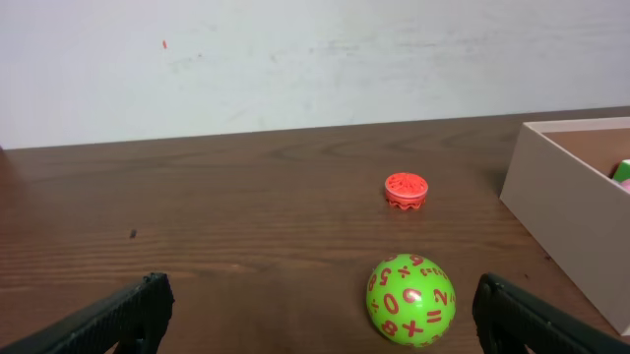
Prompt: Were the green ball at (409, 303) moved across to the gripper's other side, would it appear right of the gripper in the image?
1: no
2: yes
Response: 1

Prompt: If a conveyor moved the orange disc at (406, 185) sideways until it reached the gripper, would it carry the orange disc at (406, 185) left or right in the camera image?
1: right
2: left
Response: 2

